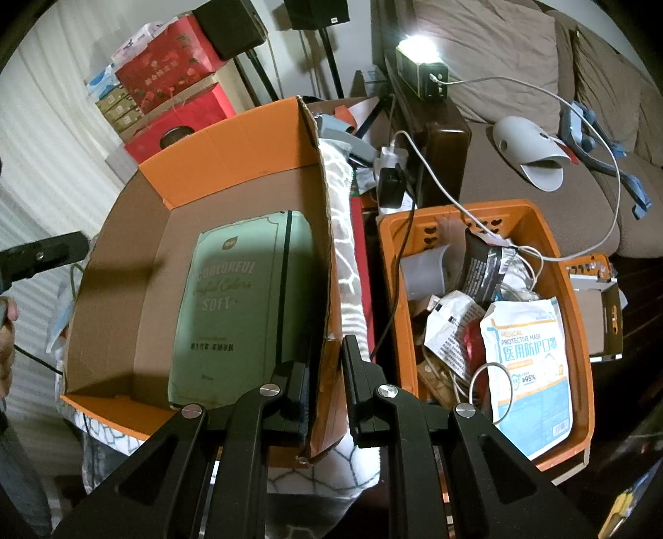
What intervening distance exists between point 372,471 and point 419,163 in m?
0.43

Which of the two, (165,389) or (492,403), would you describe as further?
(165,389)

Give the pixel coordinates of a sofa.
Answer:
(518, 50)

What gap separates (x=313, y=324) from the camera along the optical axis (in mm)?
131

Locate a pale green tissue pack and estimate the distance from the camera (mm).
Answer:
(240, 307), 128 mm

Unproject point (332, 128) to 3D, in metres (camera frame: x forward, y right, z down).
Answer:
(0.573, 0.019, -0.374)

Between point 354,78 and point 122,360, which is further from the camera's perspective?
point 354,78

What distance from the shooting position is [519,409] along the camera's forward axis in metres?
0.17

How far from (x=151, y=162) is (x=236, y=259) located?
250 millimetres

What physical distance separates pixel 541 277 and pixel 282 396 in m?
0.35

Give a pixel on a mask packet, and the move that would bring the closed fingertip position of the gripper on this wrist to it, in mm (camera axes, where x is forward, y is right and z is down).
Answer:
[531, 361], offset (59, 211, 51)

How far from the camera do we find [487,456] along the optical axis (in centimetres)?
4.9

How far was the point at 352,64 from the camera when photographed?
0.77m

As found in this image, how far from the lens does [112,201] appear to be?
0.52m

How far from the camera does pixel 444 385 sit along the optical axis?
9.68 inches

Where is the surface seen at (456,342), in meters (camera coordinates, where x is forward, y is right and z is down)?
(0.231, 0.134, 0.068)

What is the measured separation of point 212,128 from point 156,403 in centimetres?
30.3

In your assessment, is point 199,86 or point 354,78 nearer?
point 199,86

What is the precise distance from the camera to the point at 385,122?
56.8 centimetres

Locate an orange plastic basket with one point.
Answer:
(577, 359)

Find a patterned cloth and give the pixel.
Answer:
[352, 265]

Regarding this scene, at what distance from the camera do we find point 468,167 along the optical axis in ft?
1.53
